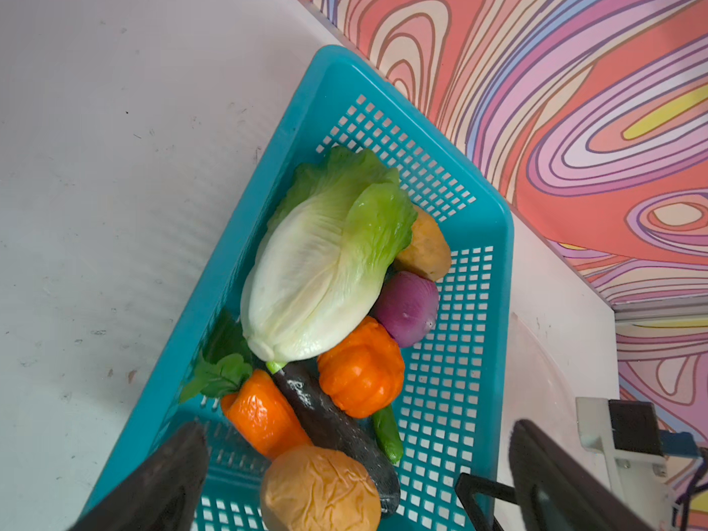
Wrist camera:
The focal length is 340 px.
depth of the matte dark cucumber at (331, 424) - 28 cm.
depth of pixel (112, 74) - 27 cm.
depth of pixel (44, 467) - 21 cm.
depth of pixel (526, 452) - 9 cm.
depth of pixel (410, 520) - 30 cm.
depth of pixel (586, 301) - 69 cm.
